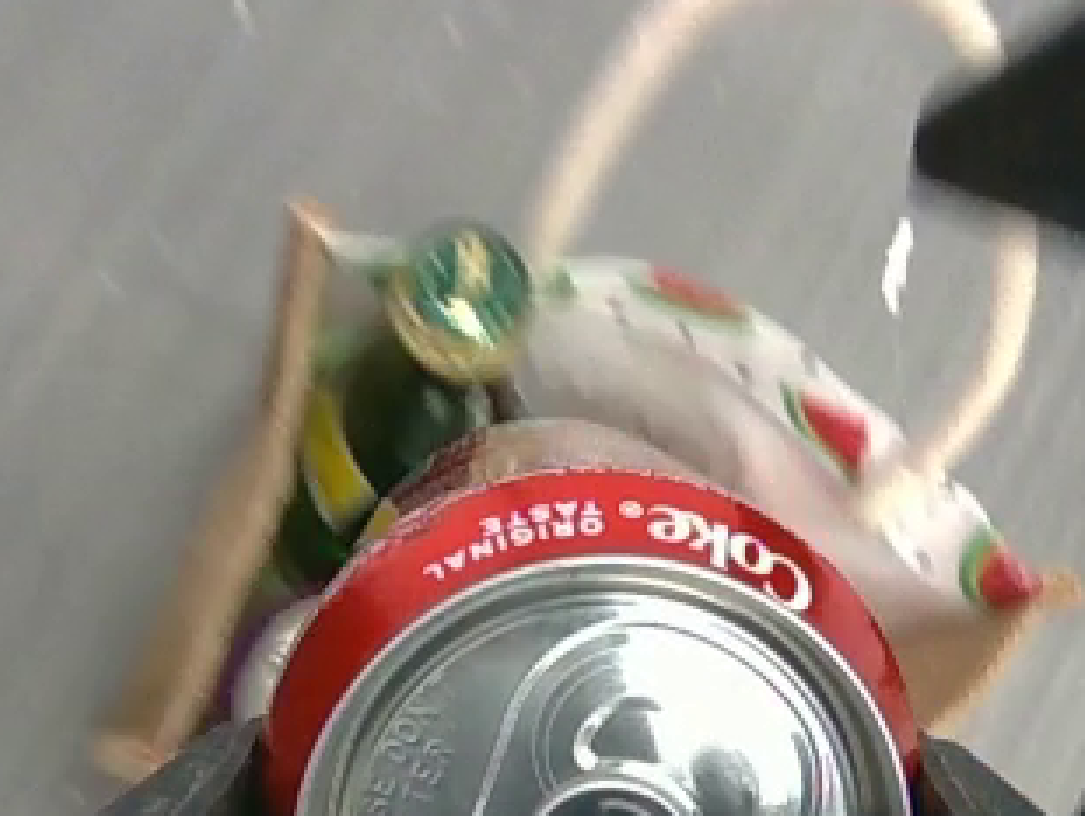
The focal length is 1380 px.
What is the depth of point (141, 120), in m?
0.450
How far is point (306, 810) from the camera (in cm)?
11.6
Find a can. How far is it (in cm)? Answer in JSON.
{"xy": [593, 737], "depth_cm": 11.6}
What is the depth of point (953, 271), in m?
0.506
